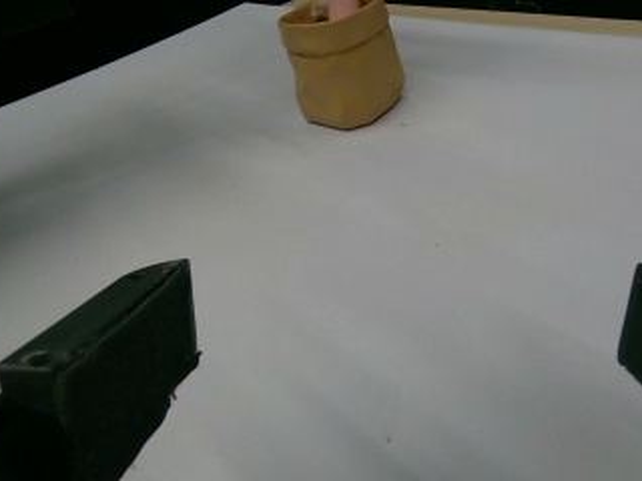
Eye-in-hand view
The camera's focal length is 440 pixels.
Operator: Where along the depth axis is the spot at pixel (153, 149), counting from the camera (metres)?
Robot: 0.370m
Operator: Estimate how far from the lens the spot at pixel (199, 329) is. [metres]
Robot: 0.216m
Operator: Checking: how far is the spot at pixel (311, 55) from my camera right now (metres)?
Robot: 0.288m
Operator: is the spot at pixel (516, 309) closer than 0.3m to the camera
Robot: yes
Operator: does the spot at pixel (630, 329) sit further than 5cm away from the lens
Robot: yes
